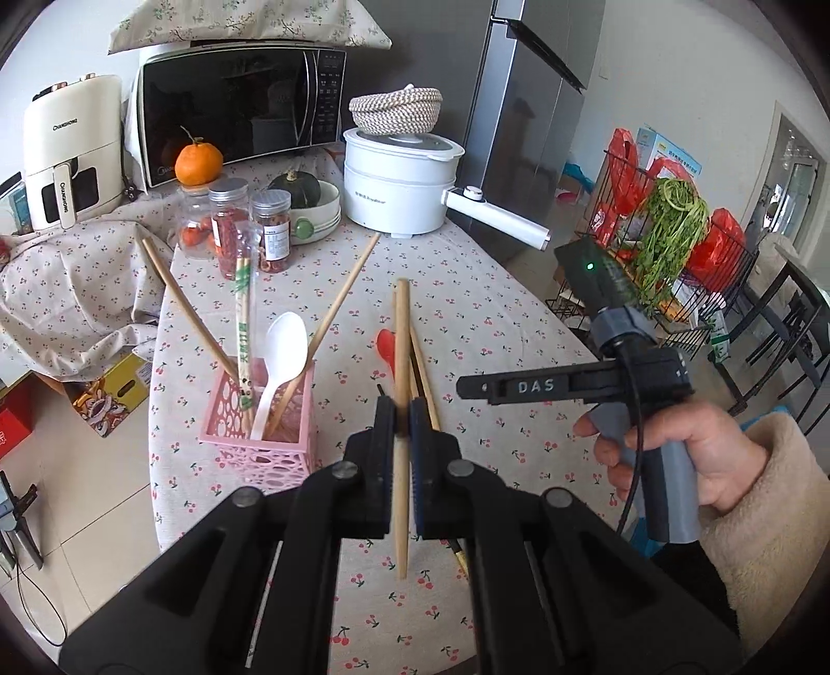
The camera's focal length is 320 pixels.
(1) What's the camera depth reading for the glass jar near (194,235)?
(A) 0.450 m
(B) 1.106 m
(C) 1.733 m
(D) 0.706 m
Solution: A
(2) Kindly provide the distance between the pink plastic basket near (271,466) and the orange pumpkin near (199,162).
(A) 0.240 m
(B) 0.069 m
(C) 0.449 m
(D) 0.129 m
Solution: C
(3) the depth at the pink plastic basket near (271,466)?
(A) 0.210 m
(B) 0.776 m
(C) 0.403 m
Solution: A
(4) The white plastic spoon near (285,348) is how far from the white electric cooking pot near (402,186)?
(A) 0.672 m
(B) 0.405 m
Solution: B
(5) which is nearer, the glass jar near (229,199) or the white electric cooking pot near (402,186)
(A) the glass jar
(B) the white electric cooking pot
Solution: A
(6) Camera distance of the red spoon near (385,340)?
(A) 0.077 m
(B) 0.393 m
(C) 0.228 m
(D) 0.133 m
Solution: B
